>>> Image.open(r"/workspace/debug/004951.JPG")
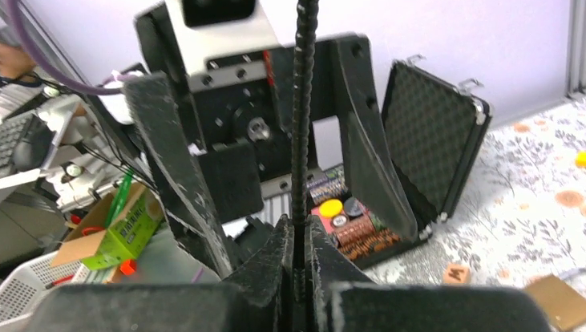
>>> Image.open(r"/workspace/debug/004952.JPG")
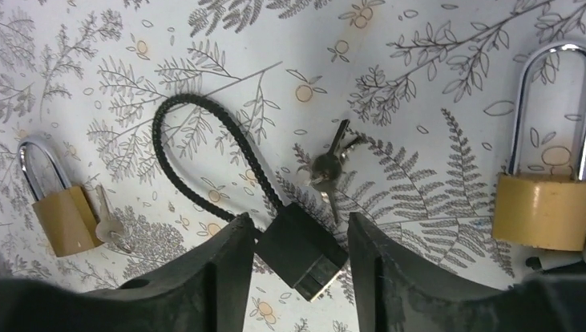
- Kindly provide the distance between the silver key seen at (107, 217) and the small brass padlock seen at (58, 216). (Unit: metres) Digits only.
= 0.040
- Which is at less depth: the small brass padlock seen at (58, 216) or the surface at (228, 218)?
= surface at (228, 218)
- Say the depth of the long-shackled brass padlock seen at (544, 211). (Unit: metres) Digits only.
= 0.122
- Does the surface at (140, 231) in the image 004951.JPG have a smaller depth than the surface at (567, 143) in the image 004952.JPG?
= No.
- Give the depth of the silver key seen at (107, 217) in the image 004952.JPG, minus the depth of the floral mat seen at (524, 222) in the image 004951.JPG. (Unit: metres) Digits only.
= -0.273
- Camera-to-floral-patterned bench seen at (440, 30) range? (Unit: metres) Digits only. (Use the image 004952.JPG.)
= 0.133
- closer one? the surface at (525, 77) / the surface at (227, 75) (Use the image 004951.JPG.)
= surface at (227, 75)
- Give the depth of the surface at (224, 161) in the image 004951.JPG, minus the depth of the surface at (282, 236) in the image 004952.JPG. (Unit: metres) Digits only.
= 0.037
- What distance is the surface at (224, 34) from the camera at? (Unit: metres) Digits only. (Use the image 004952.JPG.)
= 0.178
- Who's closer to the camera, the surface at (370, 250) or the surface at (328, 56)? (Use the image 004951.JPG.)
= surface at (328, 56)
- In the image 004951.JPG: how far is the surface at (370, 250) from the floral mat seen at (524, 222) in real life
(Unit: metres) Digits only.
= 0.252
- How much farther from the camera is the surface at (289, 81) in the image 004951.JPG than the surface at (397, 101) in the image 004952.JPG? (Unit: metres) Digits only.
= 0.062
